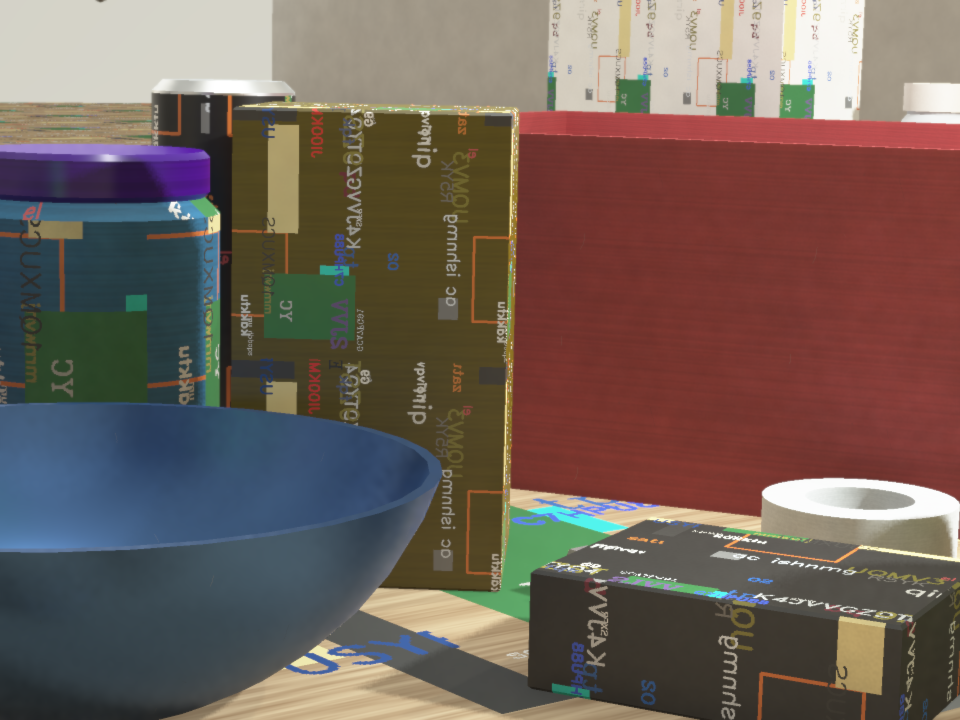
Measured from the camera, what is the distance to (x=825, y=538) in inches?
22.98

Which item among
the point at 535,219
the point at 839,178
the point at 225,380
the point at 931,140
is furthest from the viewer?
the point at 931,140

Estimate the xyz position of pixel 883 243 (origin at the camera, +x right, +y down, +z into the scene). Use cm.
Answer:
(12.5, -3.6, 63.9)

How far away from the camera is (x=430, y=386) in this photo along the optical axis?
558 mm

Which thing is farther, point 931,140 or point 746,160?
point 931,140

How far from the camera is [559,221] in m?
0.683

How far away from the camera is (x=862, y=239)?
642mm

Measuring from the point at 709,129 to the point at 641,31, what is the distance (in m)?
0.105

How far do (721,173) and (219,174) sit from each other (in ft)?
0.637

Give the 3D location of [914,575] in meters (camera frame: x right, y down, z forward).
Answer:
(0.100, 0.050, 0.478)

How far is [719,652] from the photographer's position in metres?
0.455

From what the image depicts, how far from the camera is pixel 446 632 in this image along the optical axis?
20.68 inches

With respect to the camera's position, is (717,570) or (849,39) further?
(849,39)

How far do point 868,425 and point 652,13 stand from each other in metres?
0.440

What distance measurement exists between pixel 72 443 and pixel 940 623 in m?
0.232

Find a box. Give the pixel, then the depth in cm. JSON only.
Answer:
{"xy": [387, 298], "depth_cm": 55.5}

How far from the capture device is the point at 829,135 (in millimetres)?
941

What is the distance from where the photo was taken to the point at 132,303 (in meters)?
0.634
